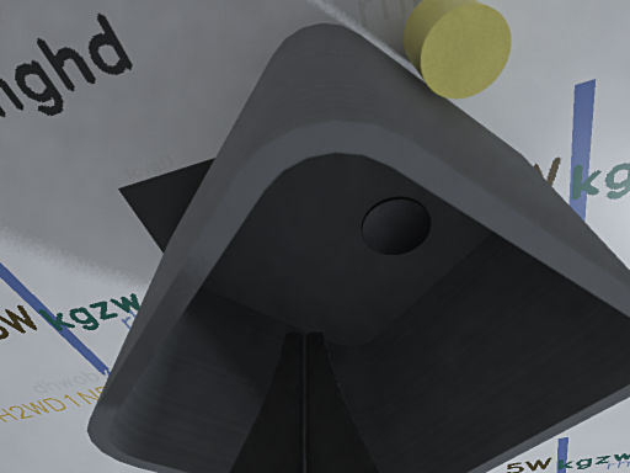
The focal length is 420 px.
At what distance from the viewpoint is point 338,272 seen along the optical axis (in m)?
0.17

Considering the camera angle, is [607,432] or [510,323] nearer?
[510,323]

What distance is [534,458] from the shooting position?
10.78 inches

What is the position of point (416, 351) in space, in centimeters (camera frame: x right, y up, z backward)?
(4.1, -4.6, -16.6)

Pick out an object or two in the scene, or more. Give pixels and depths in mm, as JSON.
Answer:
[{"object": "coin", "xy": [395, 226], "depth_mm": 154}, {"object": "bin", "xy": [396, 328], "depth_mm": 184}, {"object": "cap", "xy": [457, 46], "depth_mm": 100}]

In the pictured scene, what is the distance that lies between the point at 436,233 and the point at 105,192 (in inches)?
4.87

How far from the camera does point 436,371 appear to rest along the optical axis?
152 mm

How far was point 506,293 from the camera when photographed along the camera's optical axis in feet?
0.46

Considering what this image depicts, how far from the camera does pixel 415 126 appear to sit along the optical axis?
7.0 centimetres

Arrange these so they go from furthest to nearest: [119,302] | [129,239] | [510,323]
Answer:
[119,302] → [129,239] → [510,323]

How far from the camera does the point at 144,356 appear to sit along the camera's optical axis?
0.09 meters

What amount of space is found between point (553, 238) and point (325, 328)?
13.2cm

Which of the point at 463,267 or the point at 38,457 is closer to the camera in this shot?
the point at 463,267

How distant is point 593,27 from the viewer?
0.392 ft

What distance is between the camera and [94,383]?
0.22 m

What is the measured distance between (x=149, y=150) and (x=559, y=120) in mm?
136

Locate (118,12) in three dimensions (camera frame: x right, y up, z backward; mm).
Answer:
(-55, 62, -116)

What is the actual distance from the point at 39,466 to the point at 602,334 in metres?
0.33
